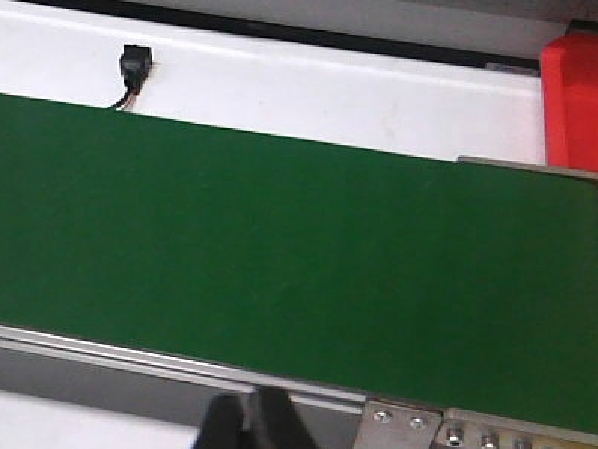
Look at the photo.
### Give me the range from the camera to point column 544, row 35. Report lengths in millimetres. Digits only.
540

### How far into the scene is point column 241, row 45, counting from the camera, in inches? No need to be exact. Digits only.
23

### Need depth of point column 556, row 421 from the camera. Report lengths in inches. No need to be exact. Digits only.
12

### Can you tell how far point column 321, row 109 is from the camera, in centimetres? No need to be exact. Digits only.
53

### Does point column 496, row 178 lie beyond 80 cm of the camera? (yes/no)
no

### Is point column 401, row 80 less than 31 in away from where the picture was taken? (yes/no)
yes

